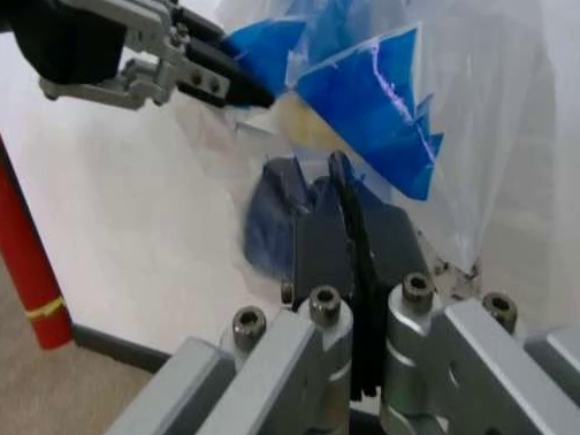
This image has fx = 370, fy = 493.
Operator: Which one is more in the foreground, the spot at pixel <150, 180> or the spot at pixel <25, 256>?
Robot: spot at pixel <150, 180>
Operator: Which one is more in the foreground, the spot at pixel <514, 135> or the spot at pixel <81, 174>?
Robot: spot at pixel <514, 135>
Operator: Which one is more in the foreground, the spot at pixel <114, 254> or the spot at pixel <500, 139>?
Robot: spot at pixel <500, 139>
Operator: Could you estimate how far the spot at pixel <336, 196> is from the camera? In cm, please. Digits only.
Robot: 12.8
